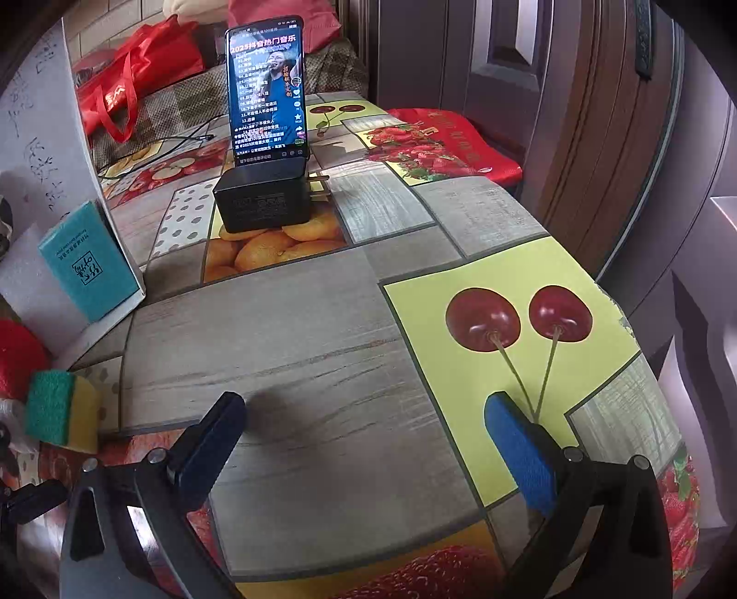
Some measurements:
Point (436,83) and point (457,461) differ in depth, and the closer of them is point (457,461).
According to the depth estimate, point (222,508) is 8.2 centimeters from the camera.
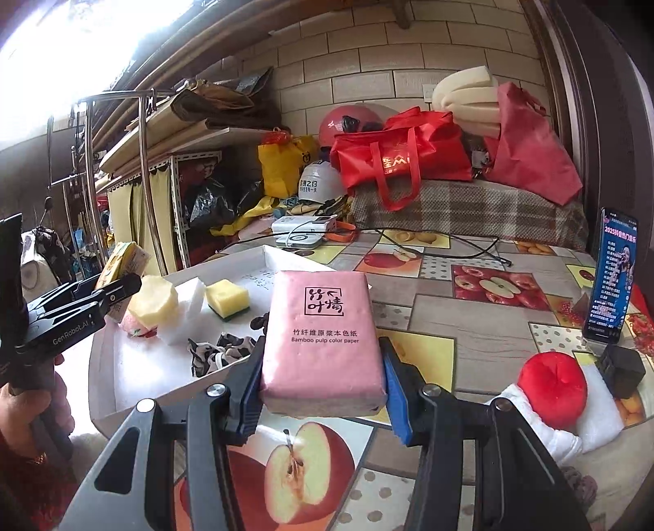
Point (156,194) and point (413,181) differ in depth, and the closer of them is point (413,181).
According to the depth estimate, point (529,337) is 21.1 centimeters from the camera.
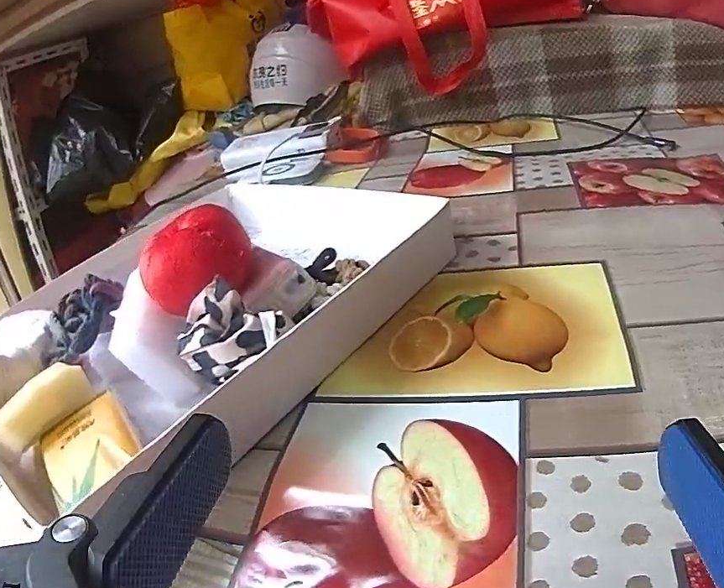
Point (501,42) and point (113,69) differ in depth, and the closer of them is point (501,42).
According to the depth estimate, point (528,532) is 16.3 centimeters from the camera.
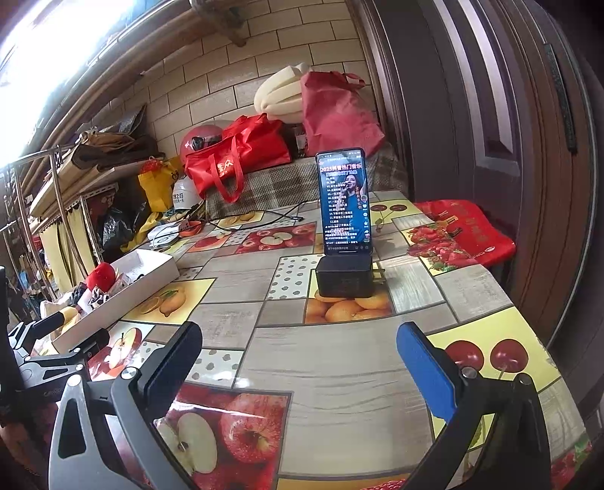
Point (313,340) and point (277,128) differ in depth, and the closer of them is point (313,340).
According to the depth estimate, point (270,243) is 46.5 centimeters from the camera.
